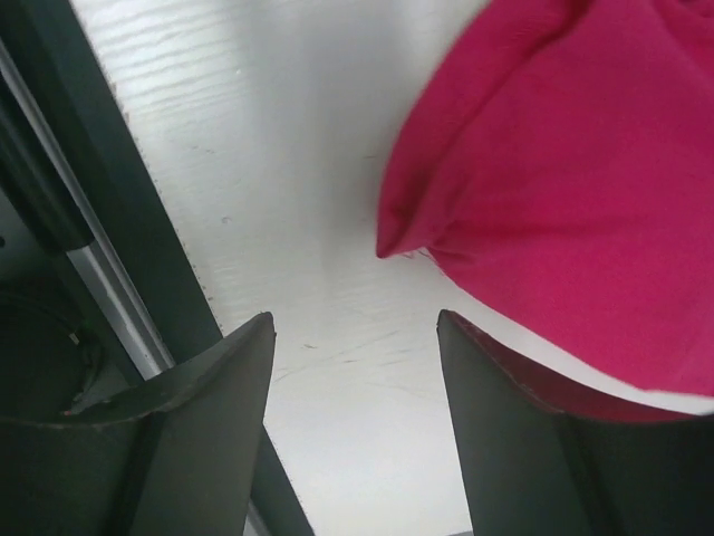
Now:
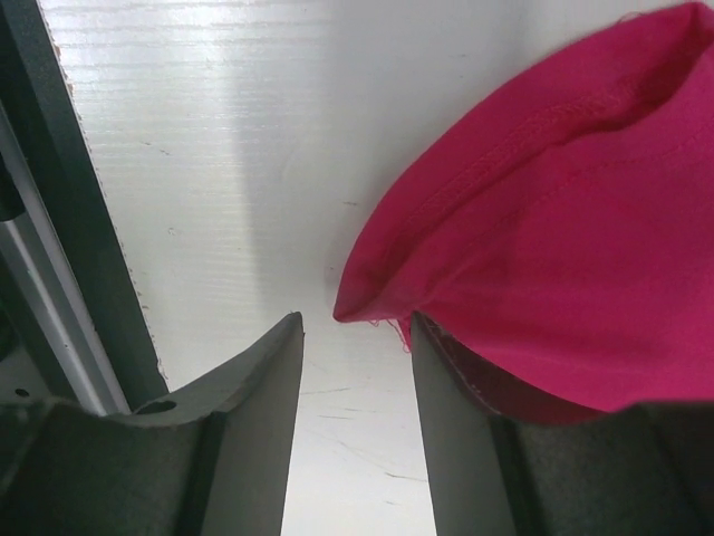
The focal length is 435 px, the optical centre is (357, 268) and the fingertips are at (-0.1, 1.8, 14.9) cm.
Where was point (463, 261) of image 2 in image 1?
[470, 177]
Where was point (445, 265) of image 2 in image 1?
[456, 184]
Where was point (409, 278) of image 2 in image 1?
[430, 203]
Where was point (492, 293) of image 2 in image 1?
[499, 199]
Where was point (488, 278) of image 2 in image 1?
[493, 187]
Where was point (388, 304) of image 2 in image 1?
[417, 231]
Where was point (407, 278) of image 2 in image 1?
[428, 204]
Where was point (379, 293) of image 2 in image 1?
[409, 225]
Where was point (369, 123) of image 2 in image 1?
[372, 85]
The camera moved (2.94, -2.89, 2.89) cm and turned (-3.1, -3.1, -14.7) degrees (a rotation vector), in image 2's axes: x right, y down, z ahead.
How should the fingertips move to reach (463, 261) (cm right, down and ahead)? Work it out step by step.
Match in image 1: (470, 177)
Lens distortion: small
With the camera's turn undone = (470, 177) rotated by (3.1, 3.1, 14.7) degrees = (520, 186)
Shift in y = 186 - 261 = -75 px
Pixels from centre = 186 - 268 = -82 px
Depth = (focal length * move down - pixels from centre * move ahead) / shift = (435 * (-2.89) - (-82) * 2.89) / (-75) = (-1257.15 - (-236.98)) / (-75) = -1020.17 / (-75) = 13.6 cm
Right of the camera = (x - centre x) * depth / focal length = (463 - 357) * 13.6 / 435 = 3.3 cm
Down from the camera = (y - centre y) * depth / focal length = (261 - 268) * 13.6 / 435 = -0.2 cm
Offset = (right, down, depth) - fingertips = (3.3, -0.2, 13.6) - (-0.1, 1.8, 14.9) = (3.4, -2.0, -1.3) cm
Between the fingers? no
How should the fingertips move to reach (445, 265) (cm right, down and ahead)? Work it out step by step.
Match in image 1: (456, 184)
Lens distortion: small
With the camera's turn undone = (456, 184) rotated by (3.1, 3.1, 14.7) degrees = (504, 190)
Shift in y = 190 - 265 = -75 px
Pixels from centre = 190 - 268 = -78 px
Depth = (focal length * move down - pixels from centre * move ahead) / shift = (435 * (-2.89) - (-78) * 2.89) / (-75) = (-1257.15 - (-225.42)) / (-75) = -1031.73 / (-75) = 13.8 cm
Right of the camera = (x - centre x) * depth / focal length = (445 - 357) * 13.8 / 435 = 2.8 cm
Down from the camera = (y - centre y) * depth / focal length = (265 - 268) * 13.8 / 435 = -0.1 cm
Offset = (right, down, depth) - fingertips = (2.8, -0.1, 13.8) - (-0.1, 1.8, 14.9) = (2.9, -1.9, -1.1) cm
Between the fingers? no
